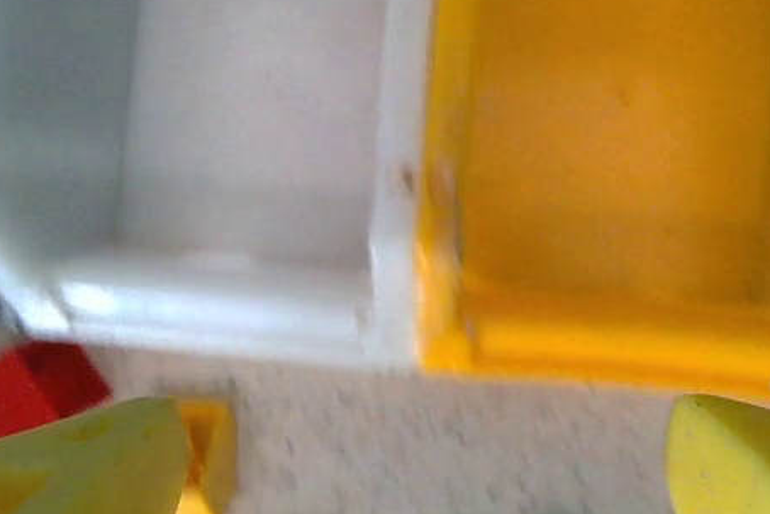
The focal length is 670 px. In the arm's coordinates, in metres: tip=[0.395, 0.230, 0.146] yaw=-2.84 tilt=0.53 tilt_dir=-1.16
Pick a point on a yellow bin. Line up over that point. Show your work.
Yellow bin: pixel (689, 160)
Going straight down, the gripper lands at: (442, 336)
Offset right in the image ≈ 0.081 m
Offset up in the image ≈ 0.050 m
Image right, in the arm's axes = (cos(yaw), sin(yaw)) = (cos(-2.84), sin(-2.84)) = (-0.955, -0.297)
Image up, in the arm's axes = (-sin(yaw), cos(yaw)) = (0.297, -0.955)
Move = offset right * image right + offset up * image up = 0.081 * (-0.955, -0.297) + 0.050 * (0.297, -0.955) = (-0.063, -0.072) m
New position = tip + move = (0.395, 0.230) + (-0.063, -0.072) = (0.332, 0.158) m
Distance to move = sqrt((-0.063)^2 + (-0.072)^2) = 0.096 m
Lined up to begin with (within 0.02 m)? 0.096 >= 0.02, so no
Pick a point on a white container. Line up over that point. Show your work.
White container: pixel (184, 33)
Going straight down, the gripper lands at: (442, 336)
Offset right in the image ≈ -0.091 m
Offset up in the image ≈ 0.097 m
Image right, in the arm's axes = (cos(yaw), sin(yaw)) = (cos(-2.84), sin(-2.84)) = (-0.955, -0.297)
Image up, in the arm's axes = (-sin(yaw), cos(yaw)) = (0.297, -0.955)
Move = offset right * image right + offset up * image up = -0.091 * (-0.955, -0.297) + 0.097 * (0.297, -0.955) = (0.116, -0.066) m
New position = tip + move = (0.395, 0.230) + (0.116, -0.066) = (0.511, 0.164) m
Distance to move = sqrt(0.116^2 + (-0.066)^2) = 0.133 m
Lined up to begin with (within 0.02 m)? 0.133 >= 0.02, so no
